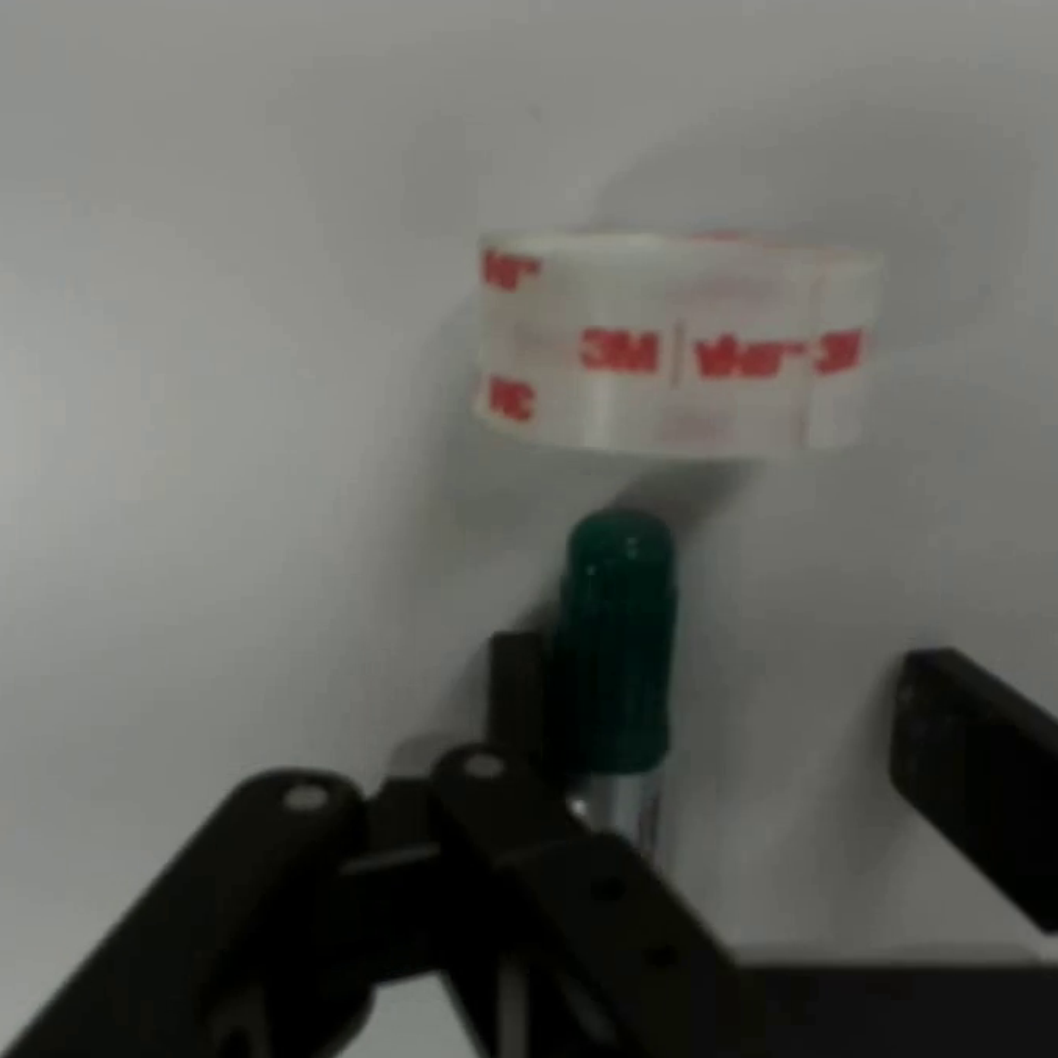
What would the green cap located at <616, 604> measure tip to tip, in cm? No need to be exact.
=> Around 4 centimeters long.
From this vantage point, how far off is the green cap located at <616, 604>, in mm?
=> I'd estimate 153 millimeters.
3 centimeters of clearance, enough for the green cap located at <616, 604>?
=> yep
